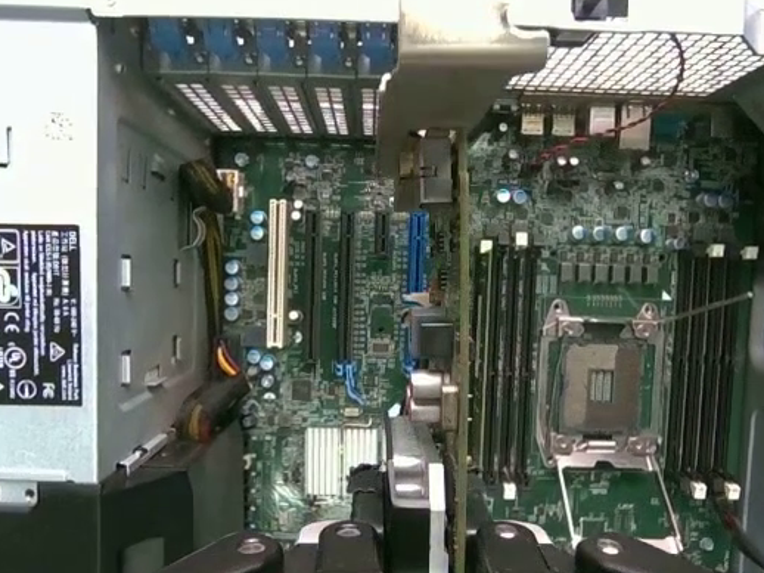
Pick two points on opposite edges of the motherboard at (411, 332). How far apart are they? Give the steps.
Real span ≈ 31.7 cm
Edge pixels: (225, 326), (743, 343)
Apparent span = √((743 - 225)² + (343 - 326)²) = 518 px
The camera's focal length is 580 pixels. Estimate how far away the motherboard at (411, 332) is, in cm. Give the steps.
Depth = focal length · real span / apparent span = 580 · 31.7 / 518 = 35.5 cm
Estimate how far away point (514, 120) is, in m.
0.339
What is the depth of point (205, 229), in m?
0.321
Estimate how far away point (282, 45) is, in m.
0.226
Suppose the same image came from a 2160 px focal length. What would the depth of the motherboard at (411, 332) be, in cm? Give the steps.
Depth = focal length · real span / apparent span = 2160 · 31.7 / 518 = 132.2 cm
